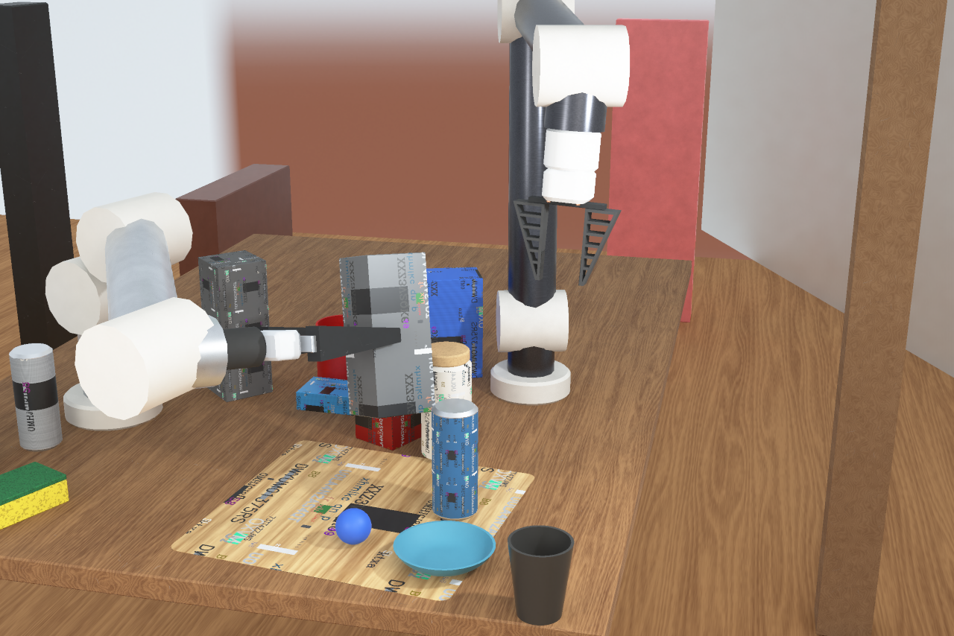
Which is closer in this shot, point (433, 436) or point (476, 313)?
point (433, 436)

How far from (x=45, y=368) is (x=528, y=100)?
726mm

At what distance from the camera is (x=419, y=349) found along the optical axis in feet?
4.642

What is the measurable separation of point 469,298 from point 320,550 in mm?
576

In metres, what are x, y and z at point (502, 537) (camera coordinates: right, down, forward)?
(0.029, 0.246, 1.346)

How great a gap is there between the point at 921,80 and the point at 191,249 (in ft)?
8.996

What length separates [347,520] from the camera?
130.9 centimetres

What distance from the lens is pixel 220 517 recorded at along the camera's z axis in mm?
1389

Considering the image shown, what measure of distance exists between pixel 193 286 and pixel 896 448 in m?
2.332

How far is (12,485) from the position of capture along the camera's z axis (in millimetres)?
1387

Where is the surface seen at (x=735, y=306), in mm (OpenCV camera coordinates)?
(1092, -49, 5072)

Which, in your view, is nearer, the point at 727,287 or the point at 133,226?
the point at 133,226

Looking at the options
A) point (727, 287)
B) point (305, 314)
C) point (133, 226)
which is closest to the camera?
point (133, 226)

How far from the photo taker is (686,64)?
4.555 meters

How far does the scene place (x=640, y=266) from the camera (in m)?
2.452

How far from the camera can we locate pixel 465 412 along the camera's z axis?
134.5cm

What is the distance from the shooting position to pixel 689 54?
454.1 centimetres

